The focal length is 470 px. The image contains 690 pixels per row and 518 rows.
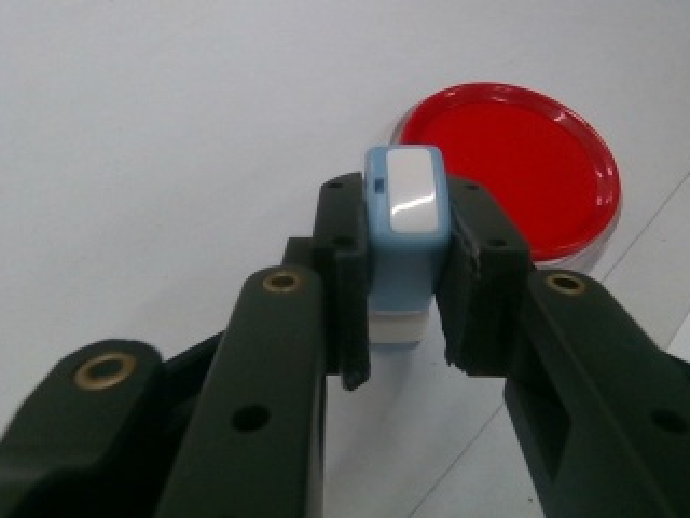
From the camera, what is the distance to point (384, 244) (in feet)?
0.31

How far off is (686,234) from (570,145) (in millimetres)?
53

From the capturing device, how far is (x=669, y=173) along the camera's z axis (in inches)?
6.90

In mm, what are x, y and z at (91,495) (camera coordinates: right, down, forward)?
(-25, 23, 47)

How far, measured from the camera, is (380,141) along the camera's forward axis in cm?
17.6

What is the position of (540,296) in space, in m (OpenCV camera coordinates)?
(0.031, 0.006, 0.074)

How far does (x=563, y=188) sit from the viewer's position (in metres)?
0.15

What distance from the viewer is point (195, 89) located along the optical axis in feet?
0.60

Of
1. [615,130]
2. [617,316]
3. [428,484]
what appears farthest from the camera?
[615,130]

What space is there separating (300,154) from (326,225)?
0.09 m

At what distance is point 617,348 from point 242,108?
0.16 metres

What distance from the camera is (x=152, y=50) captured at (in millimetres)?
194

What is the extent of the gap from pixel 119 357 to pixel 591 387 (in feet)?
0.20

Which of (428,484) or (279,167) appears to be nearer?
(428,484)

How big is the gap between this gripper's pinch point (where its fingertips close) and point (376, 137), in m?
0.08

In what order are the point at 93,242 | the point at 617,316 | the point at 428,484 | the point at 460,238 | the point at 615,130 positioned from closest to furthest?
the point at 617,316, the point at 460,238, the point at 428,484, the point at 93,242, the point at 615,130

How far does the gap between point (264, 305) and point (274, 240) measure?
8.0 cm

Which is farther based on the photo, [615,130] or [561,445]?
[615,130]

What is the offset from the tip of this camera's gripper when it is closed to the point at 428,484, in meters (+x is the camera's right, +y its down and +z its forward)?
(0.011, 0.061, 0.009)

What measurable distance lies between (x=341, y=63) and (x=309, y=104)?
0.094 ft

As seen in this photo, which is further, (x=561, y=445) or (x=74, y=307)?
(x=74, y=307)

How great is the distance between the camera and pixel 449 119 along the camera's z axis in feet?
0.54

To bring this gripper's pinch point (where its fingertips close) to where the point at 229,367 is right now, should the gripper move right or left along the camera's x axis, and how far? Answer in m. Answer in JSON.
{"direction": "left", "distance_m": 0.024}

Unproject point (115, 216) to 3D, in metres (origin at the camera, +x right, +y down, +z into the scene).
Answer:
(-0.073, -0.013, 0.152)

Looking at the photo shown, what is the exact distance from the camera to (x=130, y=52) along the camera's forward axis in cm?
19.2

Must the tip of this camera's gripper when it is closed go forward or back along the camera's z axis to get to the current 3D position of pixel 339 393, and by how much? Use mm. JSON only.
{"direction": "forward", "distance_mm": 19}

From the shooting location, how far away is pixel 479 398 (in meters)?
0.13
